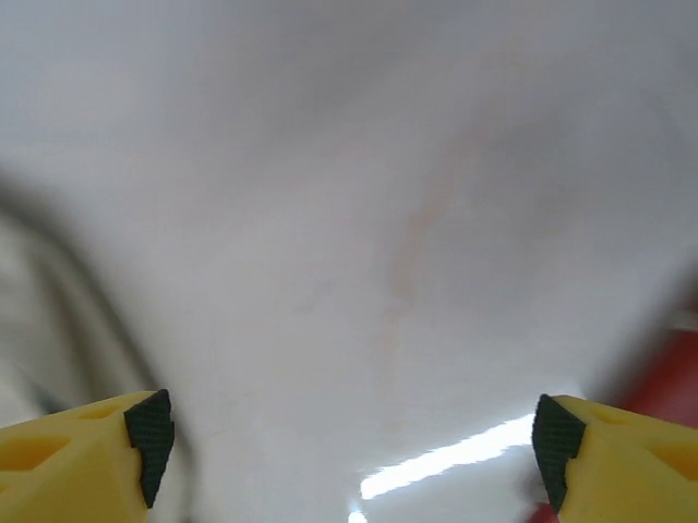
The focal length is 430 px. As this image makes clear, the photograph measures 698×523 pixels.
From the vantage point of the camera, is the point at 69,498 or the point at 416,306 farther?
the point at 416,306

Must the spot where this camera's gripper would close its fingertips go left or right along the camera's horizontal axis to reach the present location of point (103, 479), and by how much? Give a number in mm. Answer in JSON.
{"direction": "left", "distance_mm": 42}

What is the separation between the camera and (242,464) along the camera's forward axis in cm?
20.3

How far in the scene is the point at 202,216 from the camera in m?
0.18

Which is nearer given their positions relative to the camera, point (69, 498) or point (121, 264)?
point (69, 498)

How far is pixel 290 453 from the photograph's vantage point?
191mm

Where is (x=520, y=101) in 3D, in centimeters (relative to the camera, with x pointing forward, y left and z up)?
(13.1, -5.3, 4.9)

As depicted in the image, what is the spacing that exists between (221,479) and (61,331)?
110 mm

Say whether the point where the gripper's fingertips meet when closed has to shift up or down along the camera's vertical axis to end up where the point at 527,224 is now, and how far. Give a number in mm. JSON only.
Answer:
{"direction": "up", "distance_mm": 45}

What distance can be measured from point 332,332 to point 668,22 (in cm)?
14.2

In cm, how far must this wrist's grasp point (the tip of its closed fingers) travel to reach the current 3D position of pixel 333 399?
8.7

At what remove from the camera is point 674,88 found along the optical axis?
11.6cm

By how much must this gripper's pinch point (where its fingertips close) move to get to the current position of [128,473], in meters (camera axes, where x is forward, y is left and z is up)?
(-0.015, 0.042, -0.006)

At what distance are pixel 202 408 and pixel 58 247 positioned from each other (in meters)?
0.11

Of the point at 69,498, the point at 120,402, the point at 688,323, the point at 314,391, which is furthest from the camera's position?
the point at 314,391

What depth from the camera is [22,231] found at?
8.39 inches

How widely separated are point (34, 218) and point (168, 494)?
0.528 ft

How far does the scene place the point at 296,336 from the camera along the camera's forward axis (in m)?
0.18

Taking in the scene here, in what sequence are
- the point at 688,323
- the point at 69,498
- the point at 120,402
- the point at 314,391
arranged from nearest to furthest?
1. the point at 69,498
2. the point at 120,402
3. the point at 688,323
4. the point at 314,391

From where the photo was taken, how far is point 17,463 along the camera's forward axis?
71 millimetres

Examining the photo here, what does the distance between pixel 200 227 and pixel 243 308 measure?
4.0cm

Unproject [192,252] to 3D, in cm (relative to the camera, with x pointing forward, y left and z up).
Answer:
(18.8, 6.8, 0.4)

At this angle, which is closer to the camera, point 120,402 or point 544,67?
point 120,402

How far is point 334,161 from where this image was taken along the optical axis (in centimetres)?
15.6

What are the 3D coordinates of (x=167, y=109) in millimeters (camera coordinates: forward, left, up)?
(178, 75, 64)

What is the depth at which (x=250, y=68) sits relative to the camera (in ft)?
0.53
